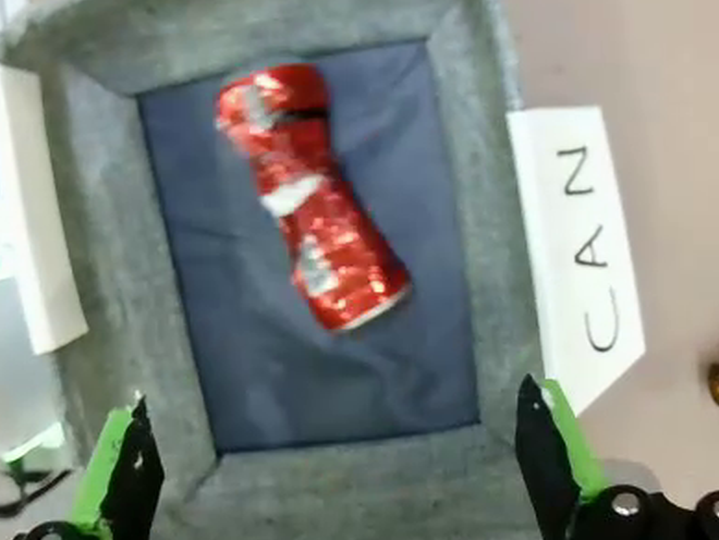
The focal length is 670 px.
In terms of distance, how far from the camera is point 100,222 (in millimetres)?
334

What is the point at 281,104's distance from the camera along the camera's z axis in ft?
1.059

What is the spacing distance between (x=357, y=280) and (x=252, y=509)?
0.148 m

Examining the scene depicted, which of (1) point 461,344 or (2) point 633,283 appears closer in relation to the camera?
(2) point 633,283

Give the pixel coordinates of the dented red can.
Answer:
(311, 220)

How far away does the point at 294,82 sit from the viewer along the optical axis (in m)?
0.324

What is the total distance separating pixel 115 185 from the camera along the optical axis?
1.125 feet

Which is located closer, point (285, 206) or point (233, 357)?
point (285, 206)

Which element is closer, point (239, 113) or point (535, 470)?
point (535, 470)

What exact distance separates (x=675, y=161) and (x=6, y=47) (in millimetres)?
344

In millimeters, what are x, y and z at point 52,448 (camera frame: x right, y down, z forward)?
(-271, 162, 544)

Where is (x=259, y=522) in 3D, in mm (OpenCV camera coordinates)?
(-55, 143, 359)

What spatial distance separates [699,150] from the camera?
1.102 feet

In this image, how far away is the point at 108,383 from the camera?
0.333 metres

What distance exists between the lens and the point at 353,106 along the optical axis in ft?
1.132

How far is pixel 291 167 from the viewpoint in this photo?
1.090ft

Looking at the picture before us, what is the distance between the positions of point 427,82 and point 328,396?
18.1 cm

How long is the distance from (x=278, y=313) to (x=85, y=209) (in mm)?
119
